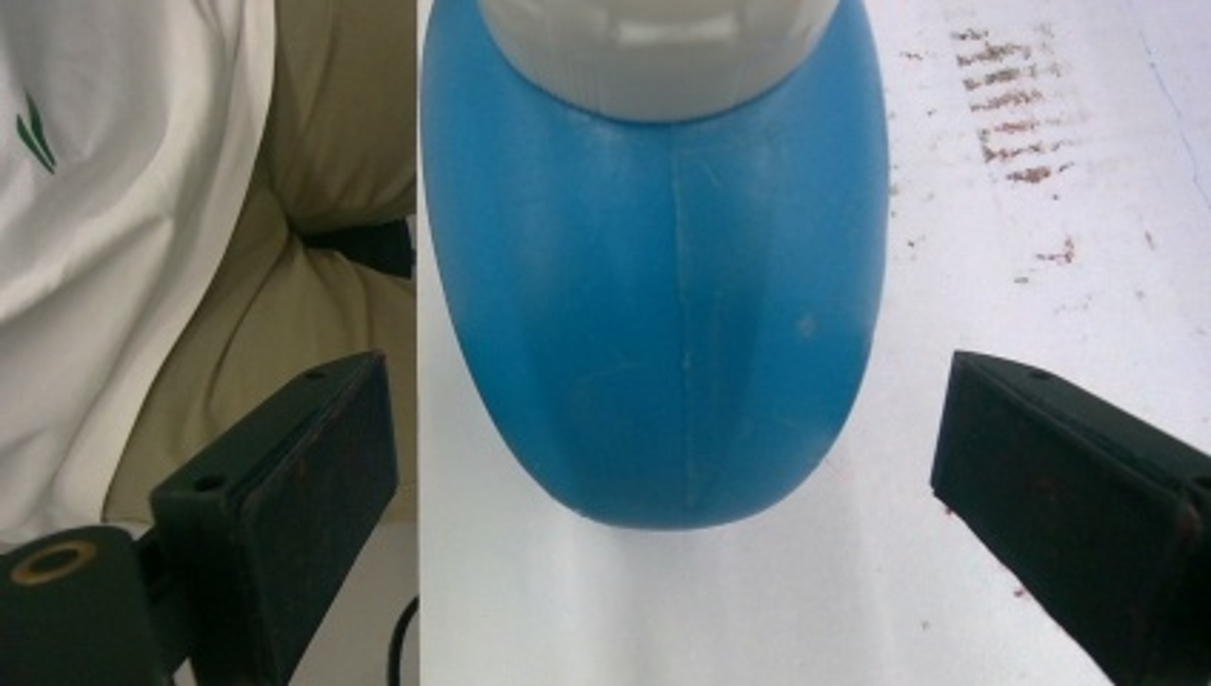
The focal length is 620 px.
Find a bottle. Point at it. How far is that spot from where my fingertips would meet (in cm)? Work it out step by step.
Where the fingertips would meet: pixel (653, 378), depth ≈ 11.2 cm
Bottle: pixel (649, 287), depth ≈ 5.8 cm
Forward = object depth − fingertip depth = 5.8 − 11.2 = -5.4 cm
Right of the fingertips ≈ -0.5 cm
Down from the fingertips ≈ -1.2 cm
Total distance = √(forward² + right² + down²) = √((-5.4)² + (-0.5)² + (-1.2)²) = 5.6 cm
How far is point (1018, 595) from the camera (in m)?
0.203
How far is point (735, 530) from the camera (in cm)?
21.1
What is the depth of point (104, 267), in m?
0.287
